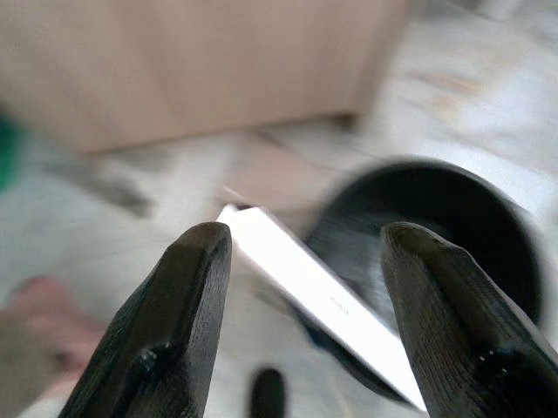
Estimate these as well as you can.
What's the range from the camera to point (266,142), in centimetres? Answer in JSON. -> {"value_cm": 81.9}
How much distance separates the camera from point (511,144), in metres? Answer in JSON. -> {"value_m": 0.780}
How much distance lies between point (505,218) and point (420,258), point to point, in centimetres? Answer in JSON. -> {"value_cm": 44.5}
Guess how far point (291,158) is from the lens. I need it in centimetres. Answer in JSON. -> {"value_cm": 80.9}
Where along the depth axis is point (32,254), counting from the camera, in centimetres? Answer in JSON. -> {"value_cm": 79.1}
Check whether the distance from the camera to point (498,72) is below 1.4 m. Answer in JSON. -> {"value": true}
